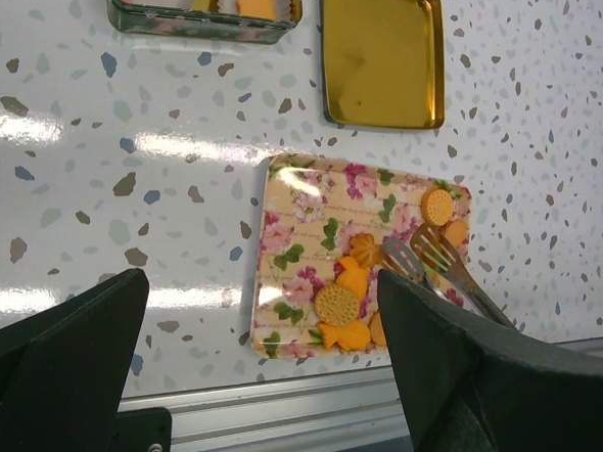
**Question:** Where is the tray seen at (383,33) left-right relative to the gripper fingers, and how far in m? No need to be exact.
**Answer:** Right by 0.13 meters.

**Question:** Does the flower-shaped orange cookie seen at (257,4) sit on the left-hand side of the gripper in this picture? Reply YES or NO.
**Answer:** YES.

